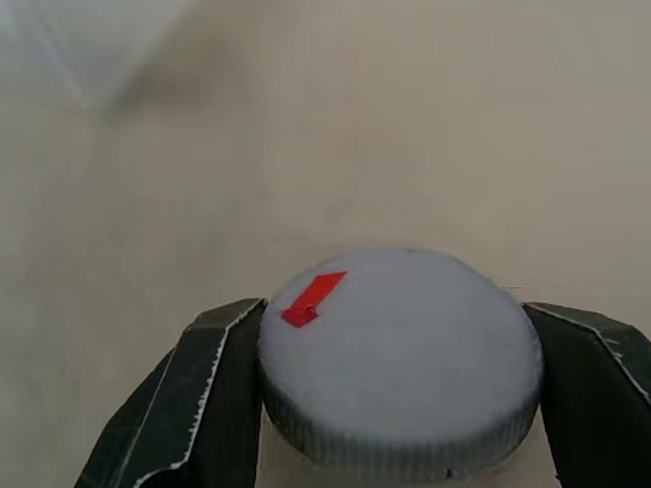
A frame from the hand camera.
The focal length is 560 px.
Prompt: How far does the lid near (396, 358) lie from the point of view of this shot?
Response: 0.083 m

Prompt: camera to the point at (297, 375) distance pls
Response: 0.083 m

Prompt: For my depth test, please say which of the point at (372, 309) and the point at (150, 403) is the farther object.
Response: the point at (372, 309)

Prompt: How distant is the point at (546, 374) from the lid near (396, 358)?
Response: 0.026 m

